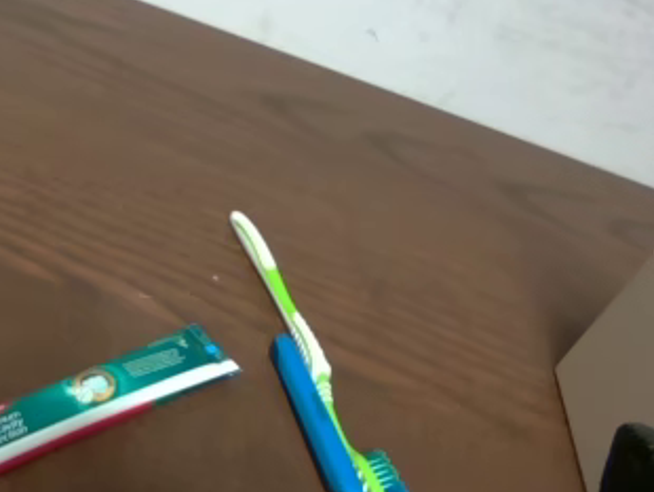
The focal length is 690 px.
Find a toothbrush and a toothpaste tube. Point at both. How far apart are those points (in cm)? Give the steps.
Toothbrush: pixel (380, 484), depth ≈ 27.4 cm
Toothpaste tube: pixel (34, 423), depth ≈ 23.9 cm
Difference across the image ≈ 13.2 cm
Depth difference = 27.4 − 23.9 = 3.5 cm
Straight-line distance = √(difference across the image² + depth difference²) = √(13.2² + 3.5²) = 13.7 cm
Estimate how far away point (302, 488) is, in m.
0.275
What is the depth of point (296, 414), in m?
0.302
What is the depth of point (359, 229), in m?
0.429
